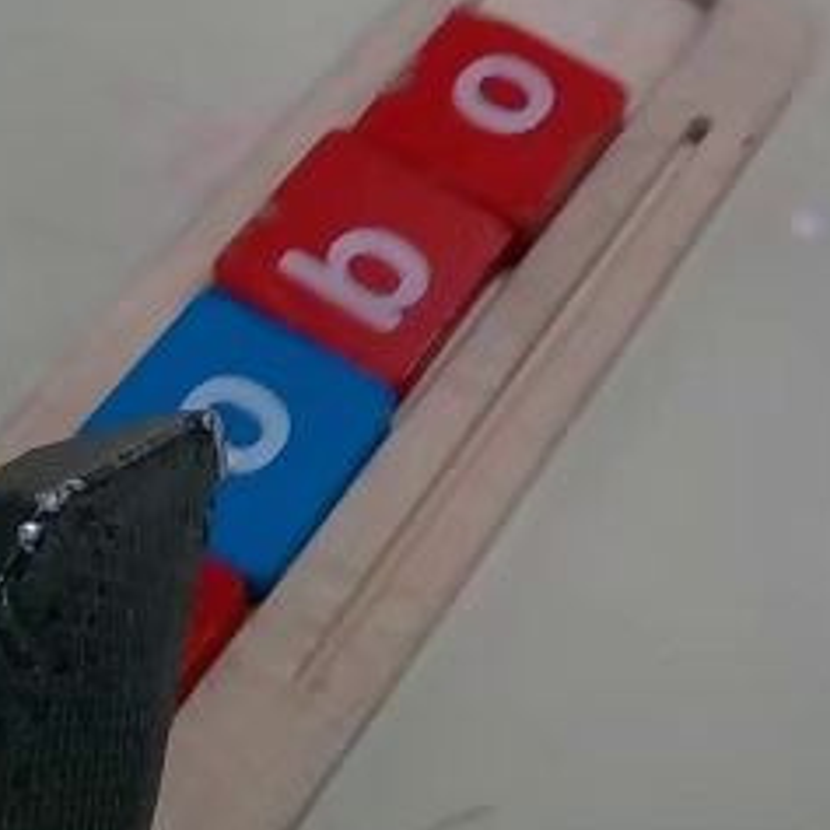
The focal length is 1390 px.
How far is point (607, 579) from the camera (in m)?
0.177
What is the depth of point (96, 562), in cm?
8.0
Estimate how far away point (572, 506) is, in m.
0.182
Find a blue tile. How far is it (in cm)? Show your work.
Pixel: (306, 411)
Edges: (155, 346), (334, 499)
Span in the image = sqrt((334 - 155)^2 + (499 - 346)^2) = 235 px
True span: about 3.1 cm
Depth = focal length * true span / span in the image = 1390 * 3.1 / 235 = 18.3 cm
